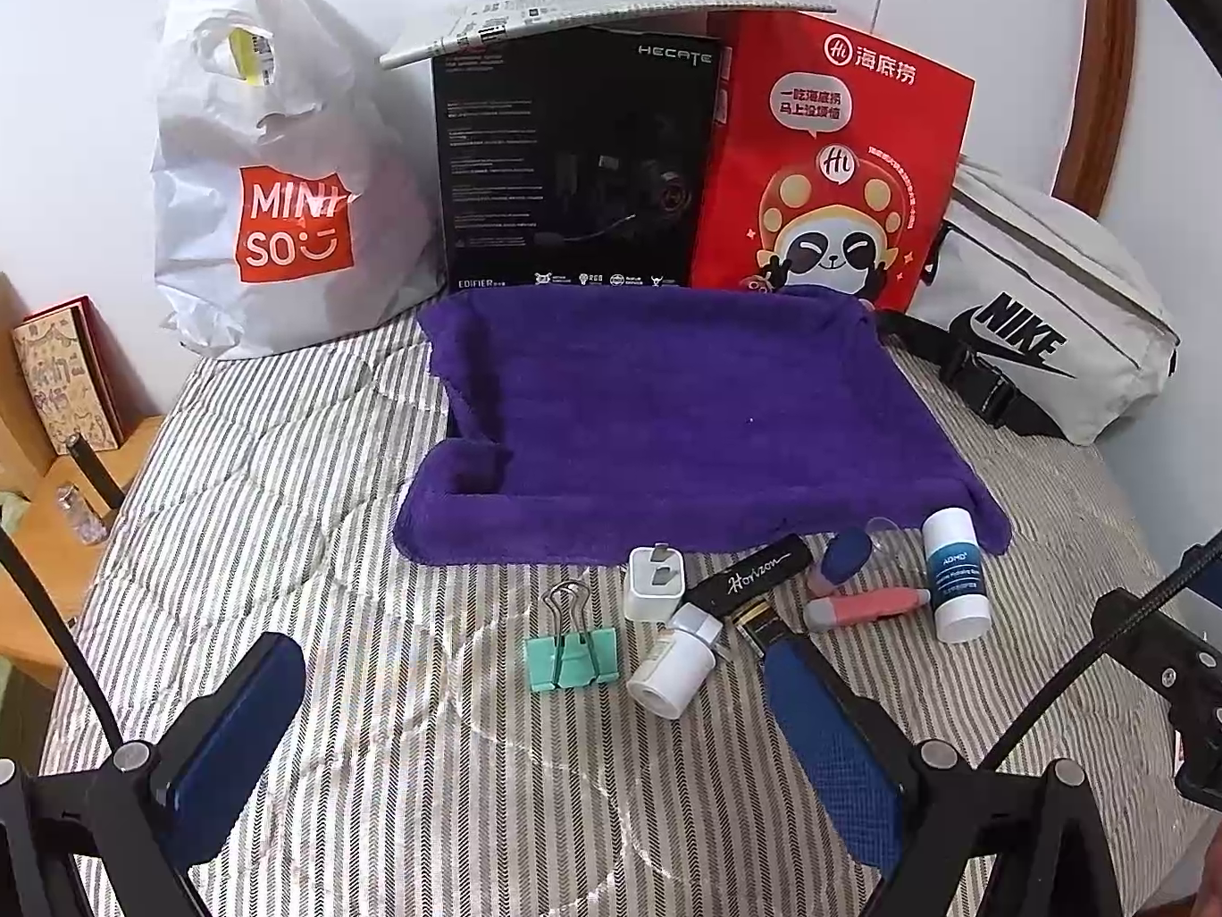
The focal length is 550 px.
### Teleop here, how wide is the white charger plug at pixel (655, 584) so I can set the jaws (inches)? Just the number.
1.2

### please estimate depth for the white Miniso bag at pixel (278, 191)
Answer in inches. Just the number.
11.8

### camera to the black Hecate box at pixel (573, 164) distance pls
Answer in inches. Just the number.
14.3

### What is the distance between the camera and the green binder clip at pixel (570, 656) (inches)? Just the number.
9.3

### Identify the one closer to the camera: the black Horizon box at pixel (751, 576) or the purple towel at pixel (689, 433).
black Horizon box

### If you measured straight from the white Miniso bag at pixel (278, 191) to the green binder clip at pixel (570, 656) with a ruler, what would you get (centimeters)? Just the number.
33.5

